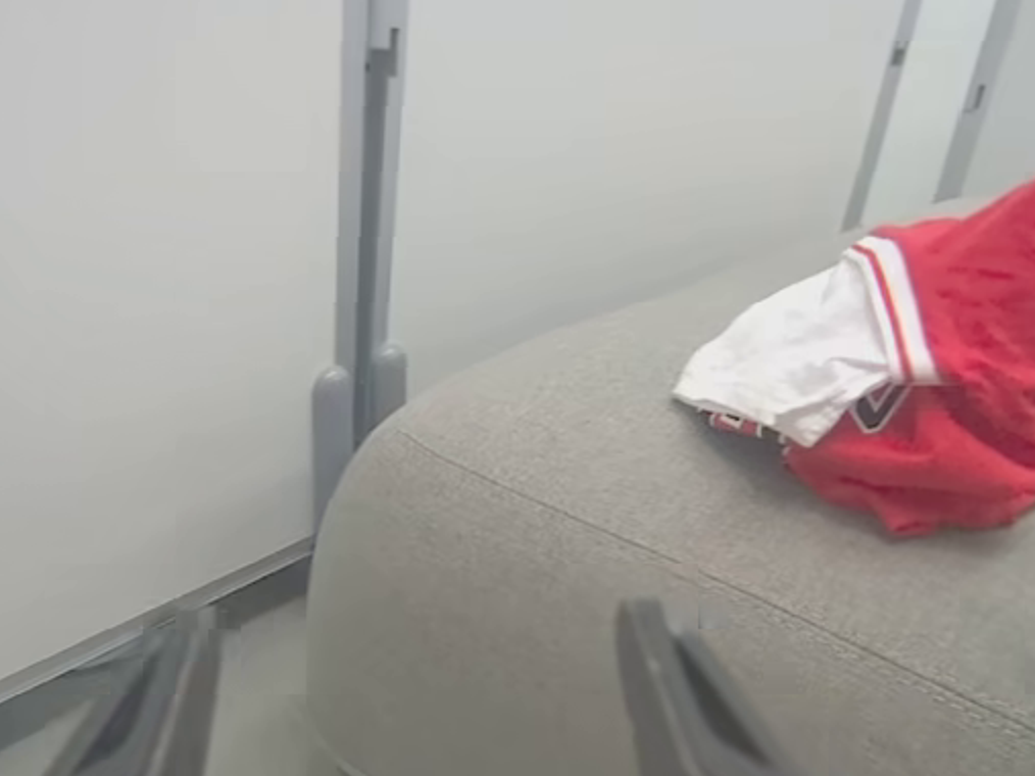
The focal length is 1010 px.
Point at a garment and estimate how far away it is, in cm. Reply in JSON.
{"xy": [984, 415], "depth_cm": 39.3}
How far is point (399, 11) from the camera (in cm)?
76.4
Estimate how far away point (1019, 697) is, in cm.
36.3
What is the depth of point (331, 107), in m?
0.753
